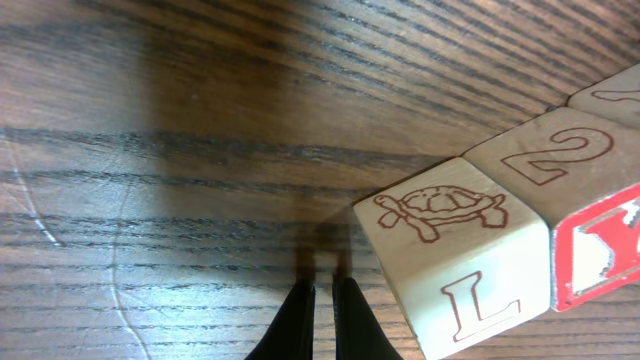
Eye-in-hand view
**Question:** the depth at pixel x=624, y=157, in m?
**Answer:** Somewhere near 0.068 m.

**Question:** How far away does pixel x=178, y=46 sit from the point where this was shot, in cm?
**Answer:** It's roughly 6.0 cm from the lens.

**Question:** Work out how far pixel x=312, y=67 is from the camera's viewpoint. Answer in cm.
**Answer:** Depth: 6.7 cm.

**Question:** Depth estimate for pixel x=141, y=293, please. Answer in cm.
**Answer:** Estimated at 8.5 cm.

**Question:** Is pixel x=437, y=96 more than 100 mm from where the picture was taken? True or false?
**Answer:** False.

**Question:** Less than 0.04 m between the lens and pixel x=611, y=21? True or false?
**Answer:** False.

